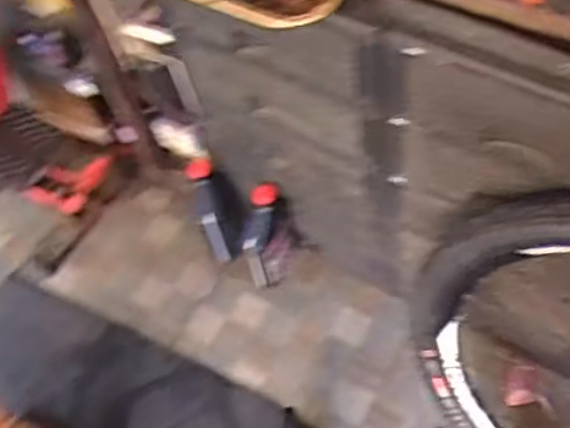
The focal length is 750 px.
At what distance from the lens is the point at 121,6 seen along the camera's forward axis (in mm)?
1302

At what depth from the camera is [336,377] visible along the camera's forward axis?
1481 mm

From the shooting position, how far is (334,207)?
132.1 cm

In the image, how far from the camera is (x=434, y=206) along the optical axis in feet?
3.768

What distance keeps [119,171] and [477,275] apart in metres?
0.894

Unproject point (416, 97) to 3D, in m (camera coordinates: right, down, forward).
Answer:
(0.163, -0.145, 0.933)

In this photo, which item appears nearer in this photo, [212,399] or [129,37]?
[129,37]

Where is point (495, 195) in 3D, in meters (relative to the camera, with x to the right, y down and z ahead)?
(0.288, -0.026, 1.033)

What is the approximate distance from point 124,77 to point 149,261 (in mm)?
418

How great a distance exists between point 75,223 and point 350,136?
0.761 m

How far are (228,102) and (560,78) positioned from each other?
1.785 feet

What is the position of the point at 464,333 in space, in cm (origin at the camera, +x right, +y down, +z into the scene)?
(33.4, 22.2, 142.2)

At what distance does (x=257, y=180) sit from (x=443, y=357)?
0.450 meters

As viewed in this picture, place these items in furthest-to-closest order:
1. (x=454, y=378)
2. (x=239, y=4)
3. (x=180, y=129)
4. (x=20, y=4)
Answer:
(x=180, y=129), (x=20, y=4), (x=454, y=378), (x=239, y=4)

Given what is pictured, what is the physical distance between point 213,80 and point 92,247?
644 millimetres

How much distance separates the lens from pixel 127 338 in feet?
4.953

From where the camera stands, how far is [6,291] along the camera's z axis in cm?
160.2

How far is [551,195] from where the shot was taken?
3.124 feet

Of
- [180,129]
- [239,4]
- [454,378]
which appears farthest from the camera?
[180,129]

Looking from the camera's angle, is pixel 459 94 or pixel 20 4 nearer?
pixel 459 94

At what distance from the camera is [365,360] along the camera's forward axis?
1488 mm

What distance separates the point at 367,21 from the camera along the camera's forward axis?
0.868 metres
